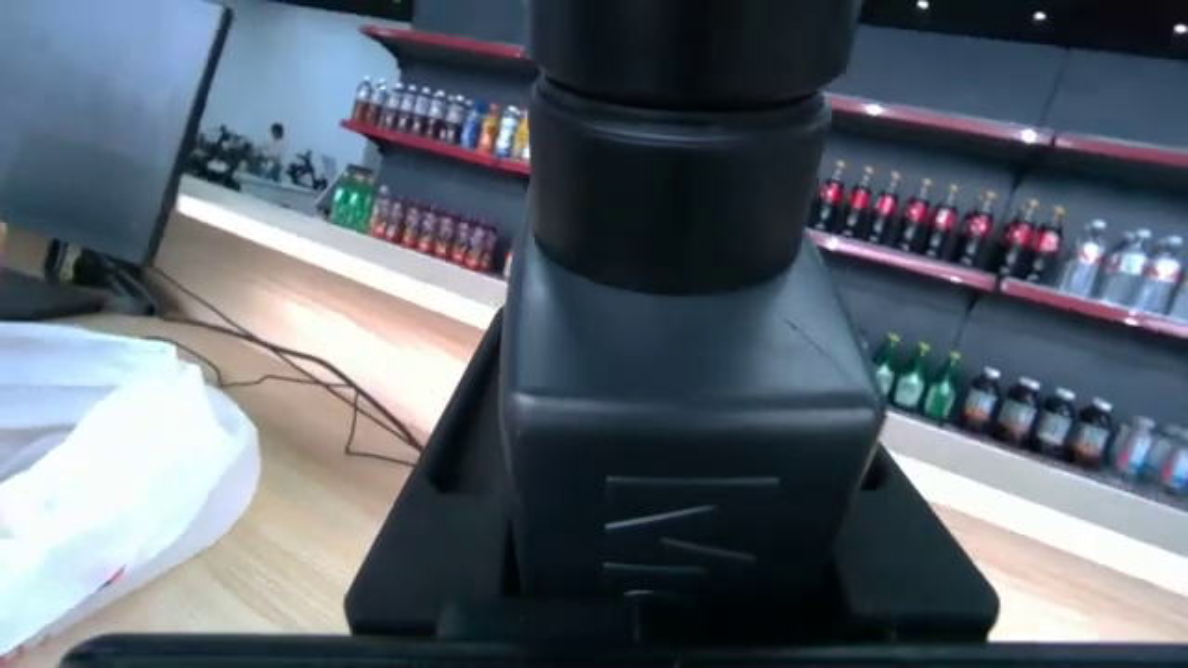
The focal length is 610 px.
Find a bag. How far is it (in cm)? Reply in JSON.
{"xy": [130, 444], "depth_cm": 34.1}
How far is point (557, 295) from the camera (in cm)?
6.1
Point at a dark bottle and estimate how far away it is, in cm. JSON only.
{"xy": [979, 221], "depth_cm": 154.6}
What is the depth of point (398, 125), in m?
2.164
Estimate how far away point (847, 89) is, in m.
1.787
